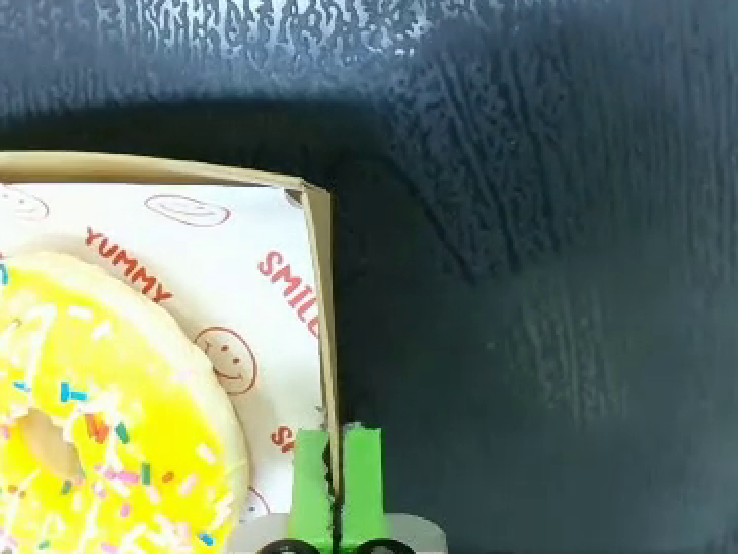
(1) I need the actual distance from the black tray at (483, 55) to the yellow sprinkled donut at (78, 421), not the on-screen one. Answer in a sentence.
Solution: A string stretched from the black tray at (483, 55) to the yellow sprinkled donut at (78, 421) would measure 4.6 inches.
(2) Distance of pixel (365, 130) from the lens? Answer in a sentence.
Solution: From the viewpoint of this photo, pixel (365, 130) is 6.3 inches away.
(3) From the camera, how far is pixel (666, 216)? Tell me briefly.
Solution: The depth of pixel (666, 216) is 6.4 inches.
(4) How long would a straight line from pixel (666, 216) to pixel (1, 417) be? Tell me briefly.
Solution: The straight-line distance between pixel (666, 216) and pixel (1, 417) is 6.4 inches.
